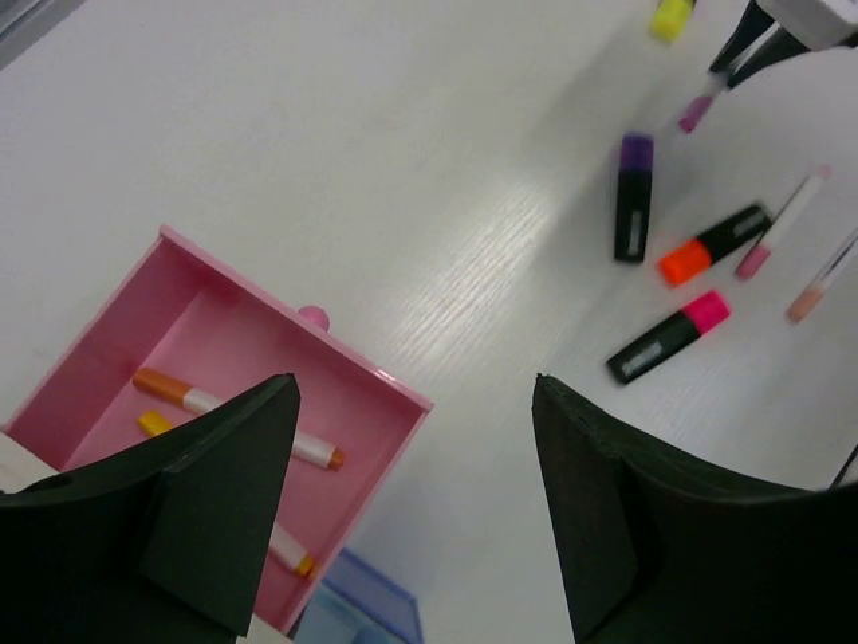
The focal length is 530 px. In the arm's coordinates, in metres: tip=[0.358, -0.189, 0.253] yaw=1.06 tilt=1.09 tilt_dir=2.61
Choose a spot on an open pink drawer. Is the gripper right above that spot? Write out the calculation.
Open pink drawer: pixel (362, 369)
Where the gripper would land: (408, 409)
Offset right in the image ≈ -0.022 m
Offset up in the image ≈ 0.019 m
Image right, in the arm's axes = (cos(yaw), sin(yaw)) = (cos(1.06), sin(1.06)) = (0.489, 0.872)
Image up, in the arm's axes = (-sin(yaw), cos(yaw)) = (-0.872, 0.489)
Move = offset right * image right + offset up * image up = -0.022 * (0.489, 0.872) + 0.019 * (-0.872, 0.489) = (-0.027, -0.010) m
New position = tip + move = (0.358, -0.189) + (-0.027, -0.010) = (0.331, -0.199) m
Distance to move = sqrt((-0.027)^2 + (-0.010)^2) = 0.029 m
Lined up (within 0.02 m)? 0.029 >= 0.02, so no
